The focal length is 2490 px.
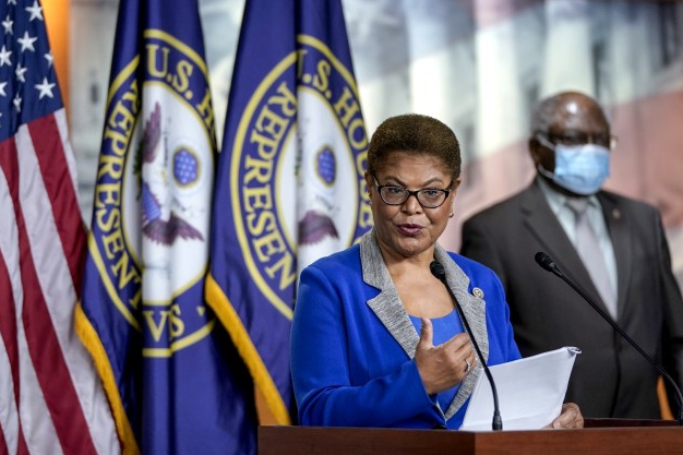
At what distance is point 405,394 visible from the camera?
15.3ft

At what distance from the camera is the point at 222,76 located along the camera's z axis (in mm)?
9836

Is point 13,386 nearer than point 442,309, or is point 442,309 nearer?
point 442,309

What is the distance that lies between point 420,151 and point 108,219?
3.52 metres

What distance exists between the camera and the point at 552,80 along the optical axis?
1059 centimetres

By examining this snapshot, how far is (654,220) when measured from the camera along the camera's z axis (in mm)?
9153

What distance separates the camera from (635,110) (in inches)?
423

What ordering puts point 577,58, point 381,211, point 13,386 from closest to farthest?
1. point 381,211
2. point 13,386
3. point 577,58

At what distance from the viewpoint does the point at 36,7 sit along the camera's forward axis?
28.6 ft

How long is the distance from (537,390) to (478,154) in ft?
18.7

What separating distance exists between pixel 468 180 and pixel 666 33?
3.73ft

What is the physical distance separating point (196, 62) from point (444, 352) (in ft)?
14.3

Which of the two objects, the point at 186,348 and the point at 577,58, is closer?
the point at 186,348

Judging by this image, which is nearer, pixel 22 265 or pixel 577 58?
pixel 22 265

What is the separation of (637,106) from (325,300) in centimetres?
581

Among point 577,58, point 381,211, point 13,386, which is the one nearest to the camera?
point 381,211

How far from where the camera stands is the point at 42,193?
856 centimetres

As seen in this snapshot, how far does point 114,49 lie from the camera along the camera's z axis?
878 cm

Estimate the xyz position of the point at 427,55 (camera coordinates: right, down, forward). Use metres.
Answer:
(0.36, -0.72, 10.37)

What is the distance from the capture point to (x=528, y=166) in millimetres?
10555

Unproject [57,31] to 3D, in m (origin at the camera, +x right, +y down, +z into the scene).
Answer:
(-1.09, -0.75, 9.51)

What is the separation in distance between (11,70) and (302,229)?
3.81 feet

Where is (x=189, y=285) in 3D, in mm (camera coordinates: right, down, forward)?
(-524, 199, 8590)
